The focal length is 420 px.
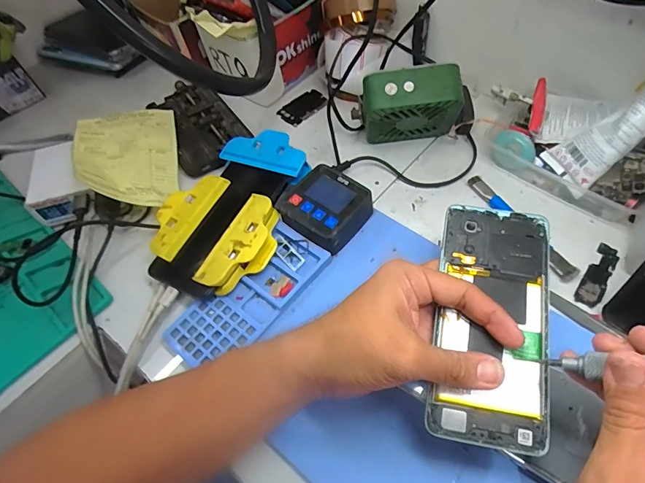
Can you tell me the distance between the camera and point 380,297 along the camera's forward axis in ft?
0.855

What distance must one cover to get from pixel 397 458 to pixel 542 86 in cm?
36.9

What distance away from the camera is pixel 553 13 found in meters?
0.409

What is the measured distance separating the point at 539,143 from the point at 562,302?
16.8cm

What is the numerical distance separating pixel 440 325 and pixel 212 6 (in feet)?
1.341

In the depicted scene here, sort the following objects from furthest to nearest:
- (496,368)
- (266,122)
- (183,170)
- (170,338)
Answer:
(266,122), (183,170), (170,338), (496,368)

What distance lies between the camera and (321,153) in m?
0.486

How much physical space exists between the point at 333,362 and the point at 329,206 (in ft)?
0.577

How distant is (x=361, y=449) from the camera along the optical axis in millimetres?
299

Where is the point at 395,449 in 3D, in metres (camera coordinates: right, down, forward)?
(0.053, 0.149, 0.295)

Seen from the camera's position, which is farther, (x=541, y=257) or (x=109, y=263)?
(x=109, y=263)

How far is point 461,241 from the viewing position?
305 millimetres

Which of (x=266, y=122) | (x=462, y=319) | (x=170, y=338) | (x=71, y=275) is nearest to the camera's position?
(x=462, y=319)

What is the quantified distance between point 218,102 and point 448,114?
29.4 centimetres

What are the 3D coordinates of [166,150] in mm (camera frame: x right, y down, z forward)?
(-176, -103, 484)

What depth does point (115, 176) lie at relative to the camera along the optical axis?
0.449 metres

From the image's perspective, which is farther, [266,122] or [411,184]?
[266,122]

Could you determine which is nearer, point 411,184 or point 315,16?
point 411,184

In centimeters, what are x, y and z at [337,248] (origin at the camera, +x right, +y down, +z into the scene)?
(1.5, 0.7, 39.1)

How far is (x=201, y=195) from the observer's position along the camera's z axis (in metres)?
0.426

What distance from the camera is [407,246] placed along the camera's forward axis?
1.297ft

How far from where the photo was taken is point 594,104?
41.4cm

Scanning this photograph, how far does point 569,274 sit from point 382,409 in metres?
0.203
